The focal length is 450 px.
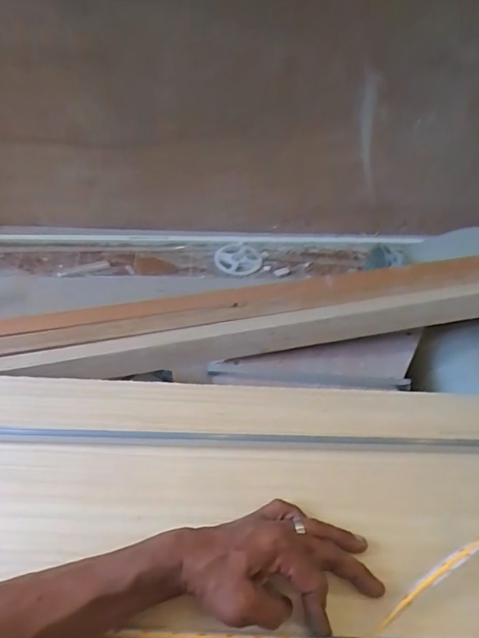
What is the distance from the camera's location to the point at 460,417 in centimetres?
53.0

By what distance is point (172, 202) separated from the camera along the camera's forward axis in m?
1.280

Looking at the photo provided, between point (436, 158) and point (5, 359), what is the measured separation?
108.7 centimetres

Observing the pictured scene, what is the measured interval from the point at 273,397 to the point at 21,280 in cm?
79.4

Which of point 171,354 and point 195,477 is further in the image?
point 171,354

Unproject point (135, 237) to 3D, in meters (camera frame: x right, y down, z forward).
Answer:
(-0.276, -0.215, 1.197)

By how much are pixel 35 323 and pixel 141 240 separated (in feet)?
1.903

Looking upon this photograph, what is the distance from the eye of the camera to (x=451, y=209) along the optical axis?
1266 millimetres

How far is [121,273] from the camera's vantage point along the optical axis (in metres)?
1.128

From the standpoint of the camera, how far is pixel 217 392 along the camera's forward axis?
22.01 inches

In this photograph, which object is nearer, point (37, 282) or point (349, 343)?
point (349, 343)

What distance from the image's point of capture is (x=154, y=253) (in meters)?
1.193

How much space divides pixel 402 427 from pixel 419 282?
23.5 cm

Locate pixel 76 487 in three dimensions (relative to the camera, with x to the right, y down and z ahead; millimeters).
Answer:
(-166, 172, 461)

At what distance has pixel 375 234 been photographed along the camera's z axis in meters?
1.290

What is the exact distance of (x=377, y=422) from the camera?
1.739 feet

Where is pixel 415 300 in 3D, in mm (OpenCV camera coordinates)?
(236, -25, 607)

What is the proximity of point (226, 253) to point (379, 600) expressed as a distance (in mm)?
904

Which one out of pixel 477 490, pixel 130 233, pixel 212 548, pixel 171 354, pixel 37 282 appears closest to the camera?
pixel 212 548

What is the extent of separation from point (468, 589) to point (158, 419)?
34.7 centimetres

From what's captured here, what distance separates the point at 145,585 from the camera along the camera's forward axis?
344 millimetres

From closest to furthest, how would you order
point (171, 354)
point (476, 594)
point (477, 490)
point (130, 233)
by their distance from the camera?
point (476, 594) → point (477, 490) → point (171, 354) → point (130, 233)

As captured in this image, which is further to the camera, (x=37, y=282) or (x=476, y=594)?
(x=37, y=282)
